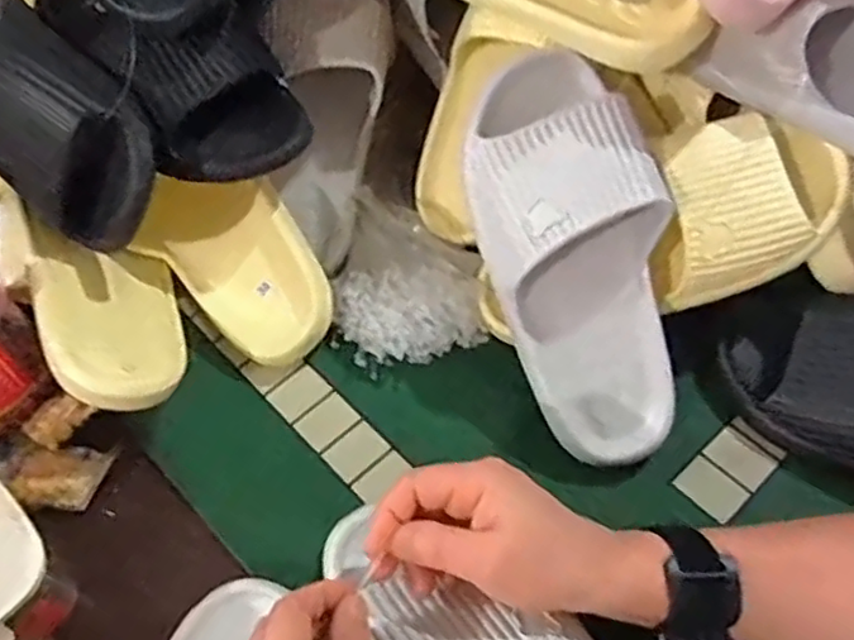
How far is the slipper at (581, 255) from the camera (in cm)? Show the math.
Edges: (515, 59), (647, 457)
True size across the line of sight ≈ 26.3 cm
Size in the image = √((647 − 515)² + (457 − 59)²) = 419 px
Focal length ≈ 780 px
Depth = focal length × true size / size in the image = 780 × 26.3 / 419 = 49.0 cm
